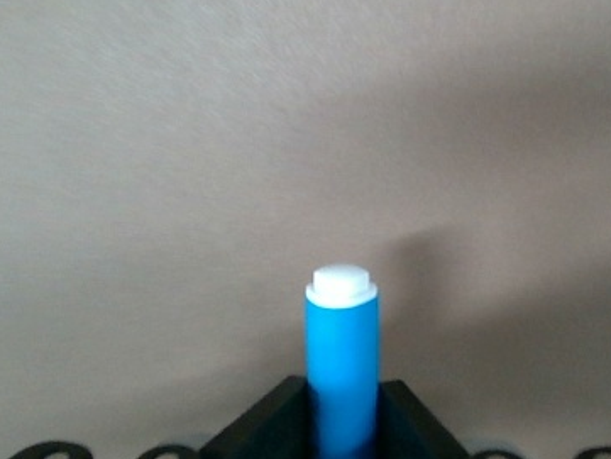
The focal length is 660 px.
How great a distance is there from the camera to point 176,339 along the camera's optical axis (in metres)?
0.20

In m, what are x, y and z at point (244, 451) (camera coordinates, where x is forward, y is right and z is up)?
(0.126, -0.011, -0.040)

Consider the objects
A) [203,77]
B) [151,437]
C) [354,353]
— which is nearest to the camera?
[354,353]

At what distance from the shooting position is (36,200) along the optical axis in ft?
0.66

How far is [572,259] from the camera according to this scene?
6.63 inches

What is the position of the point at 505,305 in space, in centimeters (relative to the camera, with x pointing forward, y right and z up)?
(17.6, 5.5, -2.1)

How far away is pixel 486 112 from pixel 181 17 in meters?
0.09

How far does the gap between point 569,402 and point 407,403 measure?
6.5 cm

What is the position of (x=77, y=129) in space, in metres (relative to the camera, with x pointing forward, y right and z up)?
(0.193, -0.064, 0.029)

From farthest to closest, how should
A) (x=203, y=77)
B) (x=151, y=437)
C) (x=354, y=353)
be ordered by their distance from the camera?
(x=151, y=437) → (x=203, y=77) → (x=354, y=353)

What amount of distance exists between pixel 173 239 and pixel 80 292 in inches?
1.37

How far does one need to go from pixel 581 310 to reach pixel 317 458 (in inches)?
3.12

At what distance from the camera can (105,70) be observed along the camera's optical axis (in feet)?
0.61

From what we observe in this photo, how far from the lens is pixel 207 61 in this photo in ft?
0.59

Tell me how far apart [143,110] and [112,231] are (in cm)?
3.7

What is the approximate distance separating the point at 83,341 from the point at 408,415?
0.12m

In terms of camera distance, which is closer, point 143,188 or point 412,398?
point 412,398

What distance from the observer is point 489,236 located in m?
0.17

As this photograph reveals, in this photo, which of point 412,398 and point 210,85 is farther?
point 210,85

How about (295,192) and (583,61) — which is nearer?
(583,61)

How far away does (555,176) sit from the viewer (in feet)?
0.54

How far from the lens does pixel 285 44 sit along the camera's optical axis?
17.2 cm

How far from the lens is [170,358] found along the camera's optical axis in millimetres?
206
